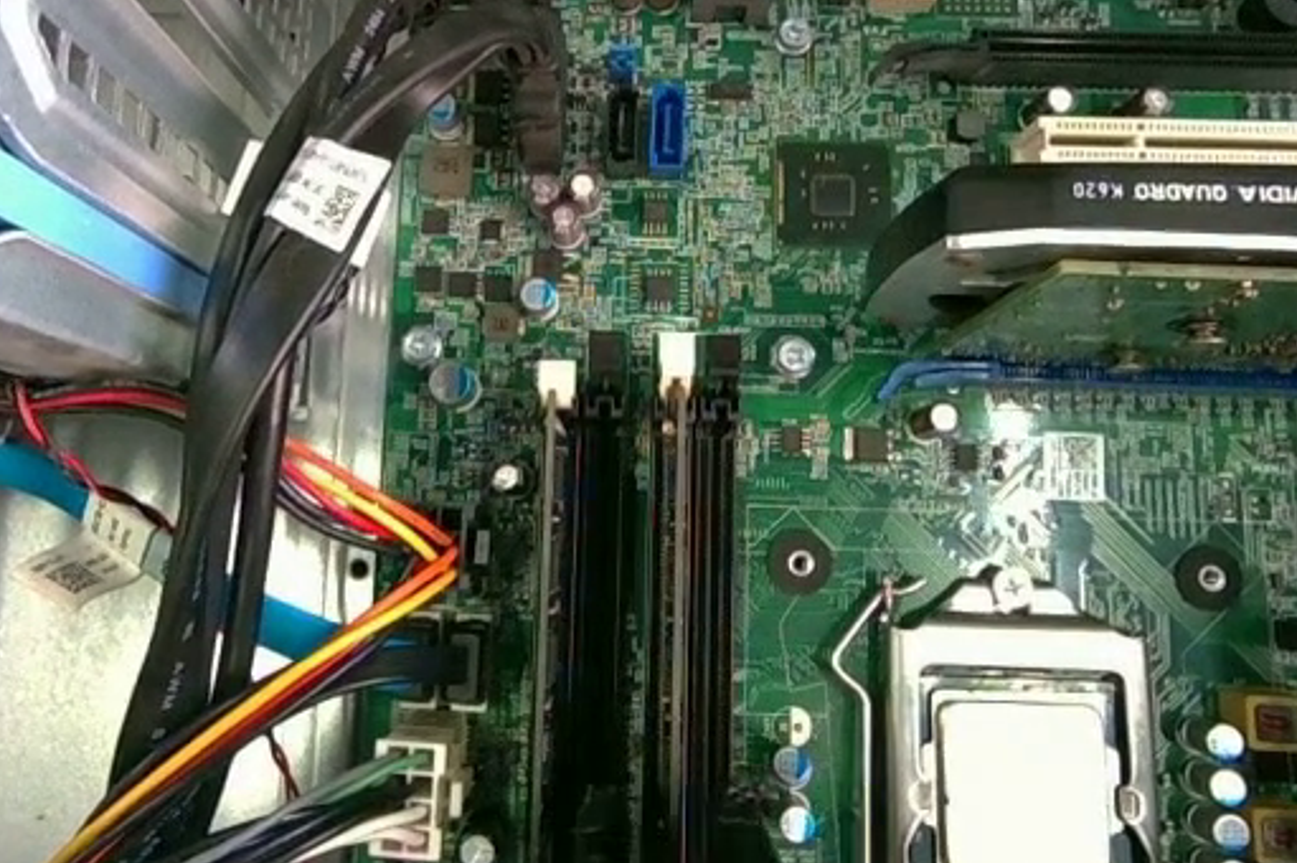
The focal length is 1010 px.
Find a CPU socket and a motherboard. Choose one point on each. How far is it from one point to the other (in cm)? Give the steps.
CPU socket: at (1021, 818), depth ≈ 17.4 cm
Motherboard: at (805, 402), depth ≈ 19.2 cm
Gap in the image plane ≈ 8.0 cm
Depth gap = 19.2 − 17.4 = 1.8 cm
Total distance = √(gap in the image plane² + depth gap²) = √(8.0² + 1.8²) = 8.2 cm
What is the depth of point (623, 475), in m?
0.185
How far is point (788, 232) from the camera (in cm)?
19.6
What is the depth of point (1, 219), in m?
0.101
